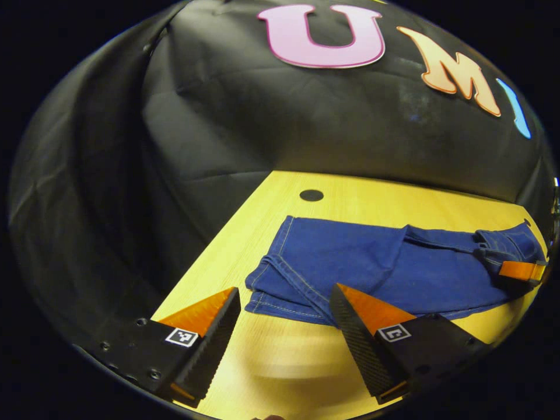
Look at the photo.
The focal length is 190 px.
| distance camera to point (349, 339) | 8cm |
| point (292, 72) distance from point (159, 286) | 80cm |
| Euclidean point (199, 297)–point (179, 319) | 14cm |
| range point (340, 106) to point (349, 339) | 47cm |
| depth of point (292, 72) | 33cm |
| point (199, 297) range from camera | 20cm |
